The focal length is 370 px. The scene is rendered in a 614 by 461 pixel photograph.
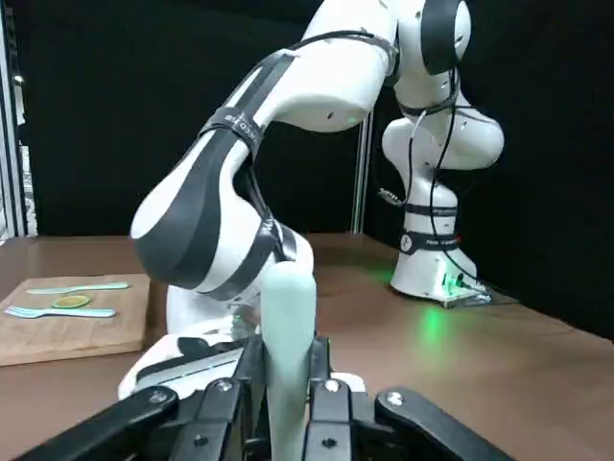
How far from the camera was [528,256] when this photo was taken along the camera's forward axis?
80.0 cm

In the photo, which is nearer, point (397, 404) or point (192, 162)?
point (397, 404)

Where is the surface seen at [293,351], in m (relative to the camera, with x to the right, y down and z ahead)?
(-0.006, 0.045, 0.143)

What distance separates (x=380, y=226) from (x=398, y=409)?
1.29 m

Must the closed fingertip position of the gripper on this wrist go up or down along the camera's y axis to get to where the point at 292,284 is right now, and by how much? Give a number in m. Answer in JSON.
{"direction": "up", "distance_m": 0.033}

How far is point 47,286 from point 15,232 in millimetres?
555

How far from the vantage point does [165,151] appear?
3.890ft

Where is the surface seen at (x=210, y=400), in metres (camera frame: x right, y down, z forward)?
(-0.027, 0.045, 0.101)

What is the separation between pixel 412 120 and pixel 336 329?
410 millimetres

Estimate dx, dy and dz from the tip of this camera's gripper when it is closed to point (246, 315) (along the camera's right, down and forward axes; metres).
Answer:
(-0.051, 0.025, 0.199)

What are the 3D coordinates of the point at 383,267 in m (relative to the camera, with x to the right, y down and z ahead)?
(0.207, 0.088, 1.034)

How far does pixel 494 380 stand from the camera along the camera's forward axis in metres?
0.51

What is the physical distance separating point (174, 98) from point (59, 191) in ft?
1.48

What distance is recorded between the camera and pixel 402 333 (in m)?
0.64

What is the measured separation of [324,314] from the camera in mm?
707

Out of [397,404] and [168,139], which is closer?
[397,404]

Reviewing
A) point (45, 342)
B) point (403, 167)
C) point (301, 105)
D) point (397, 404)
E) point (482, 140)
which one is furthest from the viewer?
point (403, 167)

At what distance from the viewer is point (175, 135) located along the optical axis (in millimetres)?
1185

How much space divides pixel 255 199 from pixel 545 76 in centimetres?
72.5

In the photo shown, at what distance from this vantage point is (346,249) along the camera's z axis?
4.016ft

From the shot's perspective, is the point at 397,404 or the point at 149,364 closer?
the point at 397,404

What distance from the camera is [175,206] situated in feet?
0.94

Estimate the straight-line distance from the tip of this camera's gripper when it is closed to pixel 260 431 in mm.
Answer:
60

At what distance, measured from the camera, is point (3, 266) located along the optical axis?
857 millimetres

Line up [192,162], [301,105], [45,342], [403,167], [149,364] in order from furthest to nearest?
[403,167] → [45,342] → [301,105] → [192,162] → [149,364]

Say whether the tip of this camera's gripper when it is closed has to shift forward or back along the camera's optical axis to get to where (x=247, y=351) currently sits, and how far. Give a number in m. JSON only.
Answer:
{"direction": "back", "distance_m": 0.021}

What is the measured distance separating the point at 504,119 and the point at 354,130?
2.122 feet
